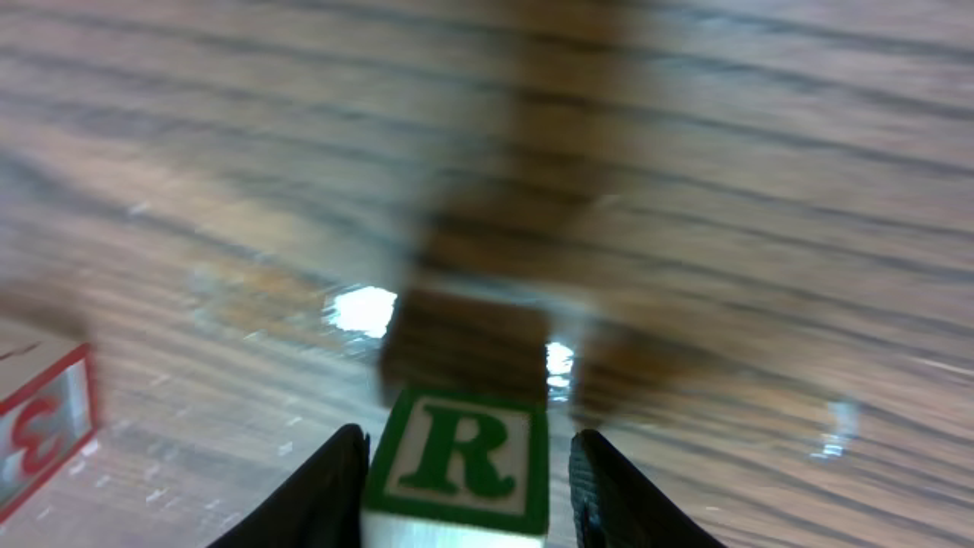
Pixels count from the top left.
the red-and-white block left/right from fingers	left 9 centimeters
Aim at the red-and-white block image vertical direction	up
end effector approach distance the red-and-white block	1 centimeter
